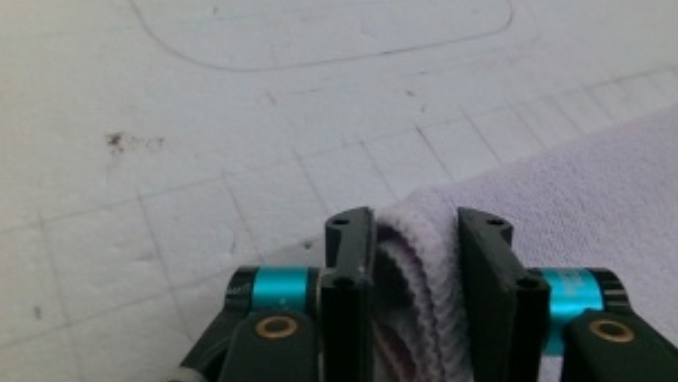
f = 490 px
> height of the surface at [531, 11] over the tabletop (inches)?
It's 0.0 inches up.
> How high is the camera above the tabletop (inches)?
It's 3.9 inches up.
